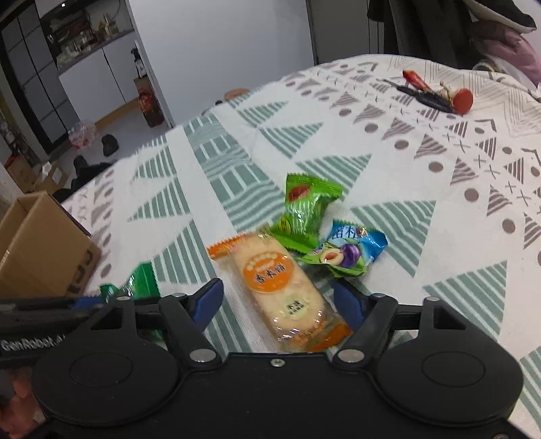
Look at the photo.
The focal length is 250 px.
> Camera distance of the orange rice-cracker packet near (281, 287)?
12.4 centimetres.
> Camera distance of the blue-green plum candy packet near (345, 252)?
14.9 centimetres.
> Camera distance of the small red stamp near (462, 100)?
25.5 centimetres.
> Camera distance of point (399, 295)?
14.3 centimetres.
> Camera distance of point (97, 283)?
19.6 centimetres.
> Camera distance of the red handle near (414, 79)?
32.2 centimetres.
